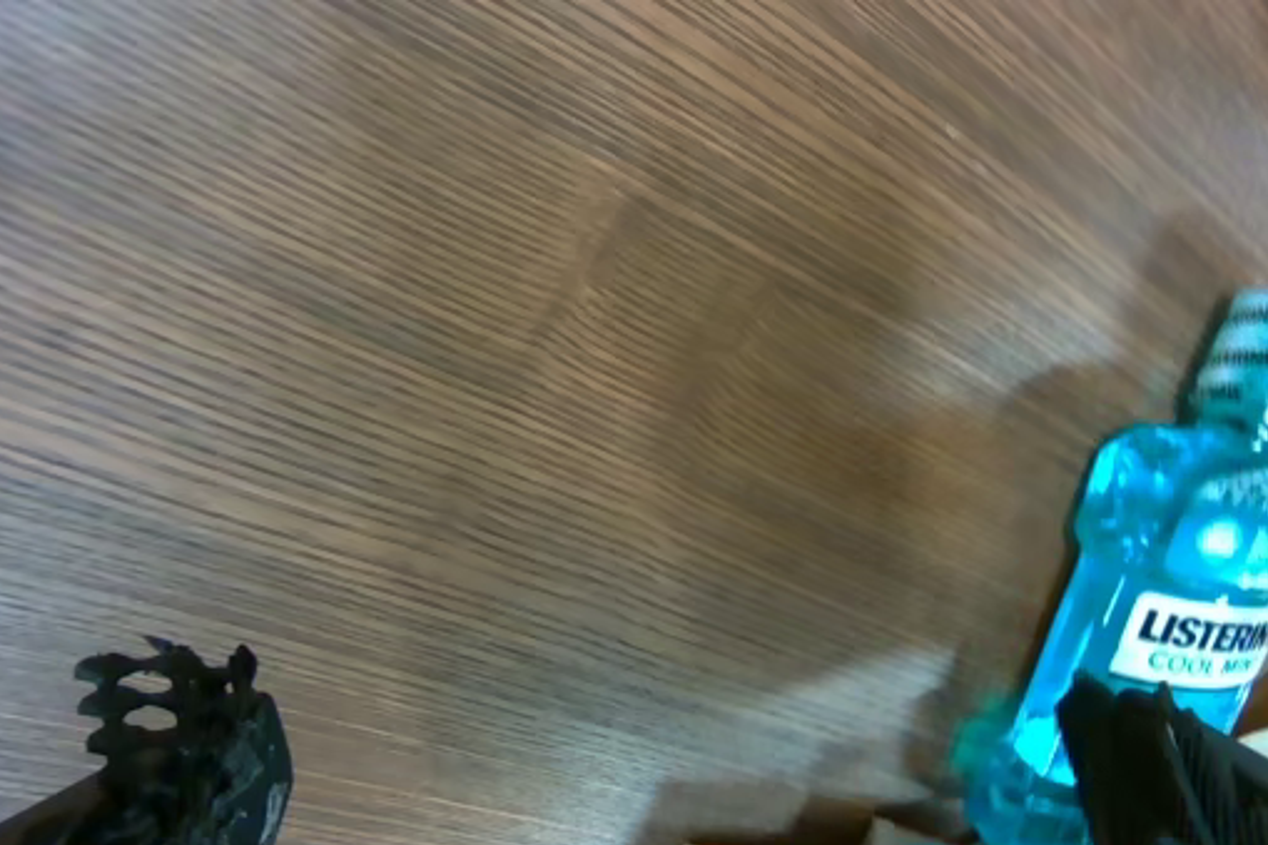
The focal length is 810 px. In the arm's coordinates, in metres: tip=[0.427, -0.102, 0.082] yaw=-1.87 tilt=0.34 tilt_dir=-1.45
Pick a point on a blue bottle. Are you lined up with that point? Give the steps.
Blue bottle: at (1211, 522)
Going straight down, the gripper lands at: (564, 474)
Gap right in the image: about 0.152 m
Gap up in the image: about -0.015 m
Image right, in the arm's axes = (cos(yaw), sin(yaw)) = (cos(-1.87), sin(-1.87)) = (-0.295, -0.956)
Image up, in the arm's axes = (-sin(yaw), cos(yaw)) = (0.956, -0.295)
Move = gap right * image right + gap up * image up = 0.152 * (-0.295, -0.956) + (-0.015) * (0.956, -0.295) = (-0.059, -0.141) m
New position = tip + move = (0.427, -0.102) + (-0.059, -0.141) = (0.368, -0.243) m
Length of the move = sqrt((-0.059)^2 + (-0.141)^2) = 0.153 m
Lined up (within 0.02 m)? 0.153 >= 0.02, so no
